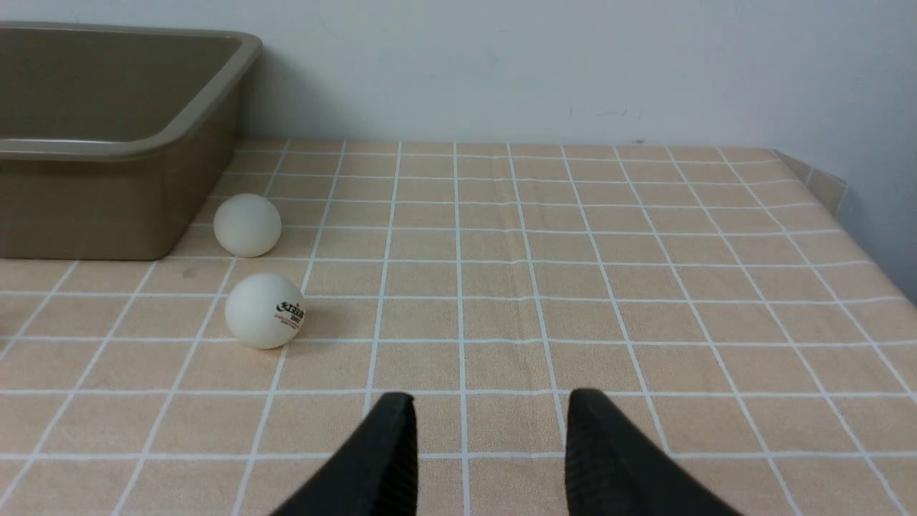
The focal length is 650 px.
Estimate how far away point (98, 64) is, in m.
0.515
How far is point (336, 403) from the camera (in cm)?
32.3
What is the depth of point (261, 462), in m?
0.293
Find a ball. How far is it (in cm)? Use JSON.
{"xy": [246, 219], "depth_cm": 40.0}
